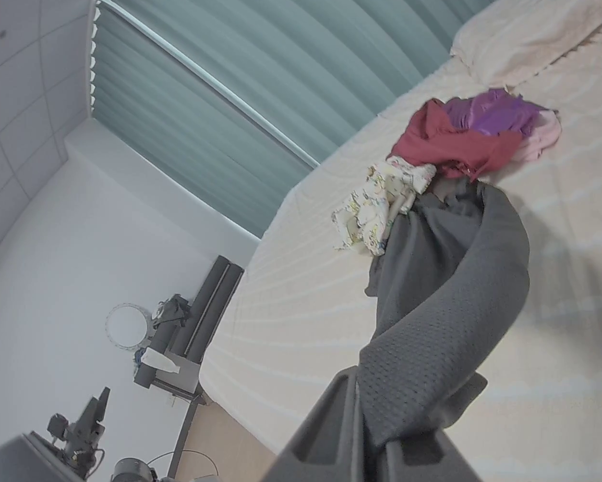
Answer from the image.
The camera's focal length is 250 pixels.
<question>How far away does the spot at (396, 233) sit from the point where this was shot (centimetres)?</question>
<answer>around 39.8 centimetres</answer>
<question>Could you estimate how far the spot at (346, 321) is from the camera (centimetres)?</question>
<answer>around 47.9 centimetres</answer>
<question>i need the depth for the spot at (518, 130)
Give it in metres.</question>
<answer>around 0.277 metres</answer>
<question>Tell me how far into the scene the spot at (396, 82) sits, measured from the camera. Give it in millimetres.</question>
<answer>around 1285 millimetres</answer>
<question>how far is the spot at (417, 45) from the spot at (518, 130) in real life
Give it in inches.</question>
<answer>around 49.0 inches</answer>
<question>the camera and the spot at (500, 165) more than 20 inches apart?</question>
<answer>no</answer>
